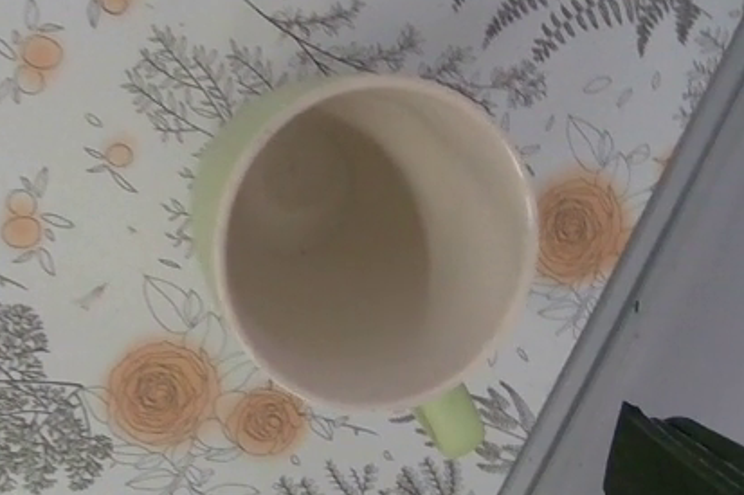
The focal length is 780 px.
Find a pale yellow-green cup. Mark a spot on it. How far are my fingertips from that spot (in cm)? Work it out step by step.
Where the fingertips would meet: pixel (273, 467), depth ≈ 9.5 cm
Pale yellow-green cup: pixel (362, 198), depth ≈ 27.4 cm
Forward = object depth - fingertip depth = 27.4 - 9.5 = 17.9 cm
Right of the fingertips ≈ 3.5 cm
Down from the fingertips ≈ -3.2 cm
Total distance = √(forward² + right² + down²) = √(17.9² + 3.5² + (-3.2)²) = 18.5 cm
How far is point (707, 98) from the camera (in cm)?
31.3
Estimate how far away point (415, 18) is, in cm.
28.3
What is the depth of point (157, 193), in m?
0.273
